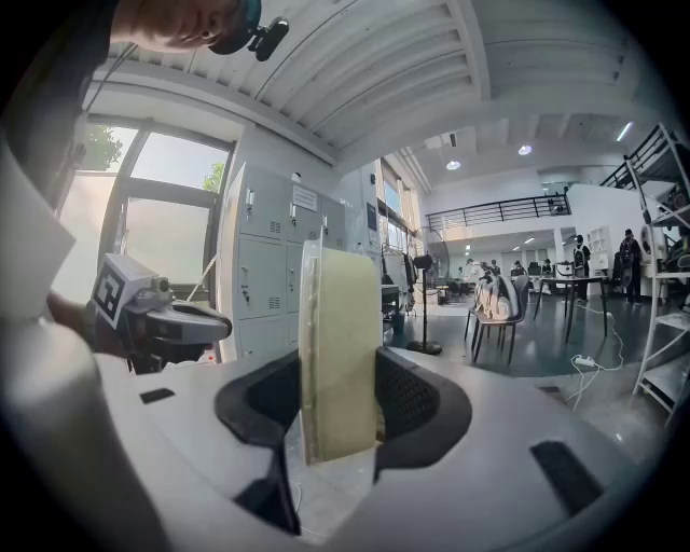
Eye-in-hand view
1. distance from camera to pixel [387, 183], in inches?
176.7
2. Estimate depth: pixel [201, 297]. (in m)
1.114
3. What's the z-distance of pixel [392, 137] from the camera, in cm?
143.5
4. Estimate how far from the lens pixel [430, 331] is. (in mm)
2289
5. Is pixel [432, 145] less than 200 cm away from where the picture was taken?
No.
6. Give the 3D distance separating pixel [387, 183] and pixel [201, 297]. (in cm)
506.6
